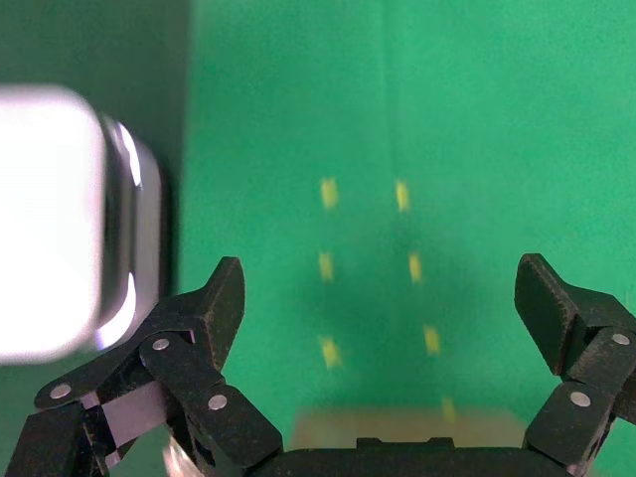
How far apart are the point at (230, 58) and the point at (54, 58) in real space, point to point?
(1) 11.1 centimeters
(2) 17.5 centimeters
2
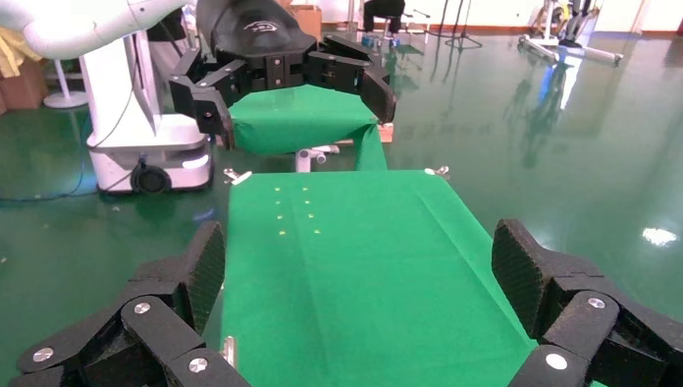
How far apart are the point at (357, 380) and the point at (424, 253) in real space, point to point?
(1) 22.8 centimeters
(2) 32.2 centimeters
2
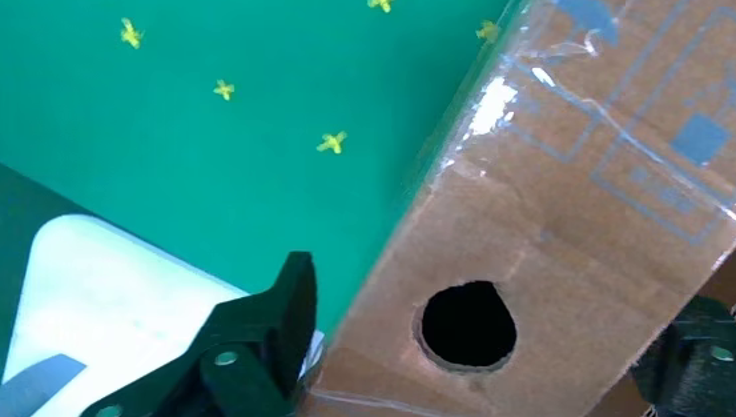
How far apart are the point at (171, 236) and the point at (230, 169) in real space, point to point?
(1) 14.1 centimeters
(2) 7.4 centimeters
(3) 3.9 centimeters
2
